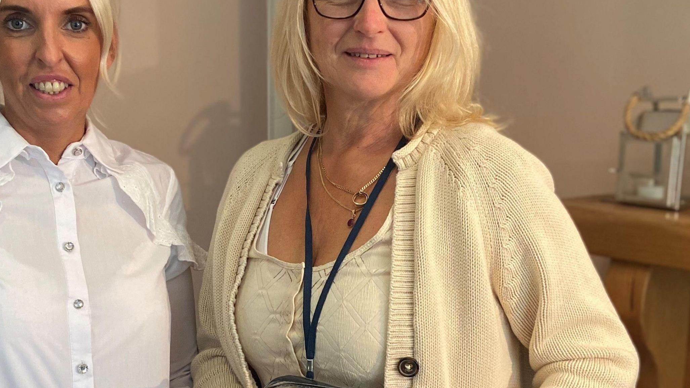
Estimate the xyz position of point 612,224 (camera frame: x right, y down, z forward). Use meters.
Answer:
(0.48, 0.06, 1.65)

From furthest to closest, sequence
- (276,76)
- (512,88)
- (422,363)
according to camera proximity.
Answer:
(512,88) > (276,76) > (422,363)

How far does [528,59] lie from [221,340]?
1.19m

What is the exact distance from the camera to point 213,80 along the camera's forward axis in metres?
2.59

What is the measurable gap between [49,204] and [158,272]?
187 millimetres

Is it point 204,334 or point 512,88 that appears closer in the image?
point 204,334

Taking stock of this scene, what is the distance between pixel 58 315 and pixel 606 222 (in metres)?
1.00

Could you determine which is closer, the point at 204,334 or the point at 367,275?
the point at 367,275

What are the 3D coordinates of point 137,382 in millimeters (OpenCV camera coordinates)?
(-286, 260, 1195)

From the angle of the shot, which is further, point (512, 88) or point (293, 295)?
point (512, 88)

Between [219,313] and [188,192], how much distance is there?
1362 millimetres

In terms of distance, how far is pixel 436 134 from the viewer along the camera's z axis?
3.89ft

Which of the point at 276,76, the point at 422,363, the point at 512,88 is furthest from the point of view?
the point at 512,88

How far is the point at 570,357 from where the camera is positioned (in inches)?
41.3

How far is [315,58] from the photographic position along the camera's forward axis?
1.23 meters

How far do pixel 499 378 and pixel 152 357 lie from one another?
0.47 m

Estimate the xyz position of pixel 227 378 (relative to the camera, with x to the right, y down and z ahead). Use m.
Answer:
(-0.17, 0.26, 1.23)

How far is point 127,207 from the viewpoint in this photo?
1.26m

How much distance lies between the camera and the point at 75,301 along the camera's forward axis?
1152 millimetres

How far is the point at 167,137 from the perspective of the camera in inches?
98.5

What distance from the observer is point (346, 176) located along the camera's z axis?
1.22 metres

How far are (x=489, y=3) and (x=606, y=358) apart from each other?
4.31ft

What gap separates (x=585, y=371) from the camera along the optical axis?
41.0 inches
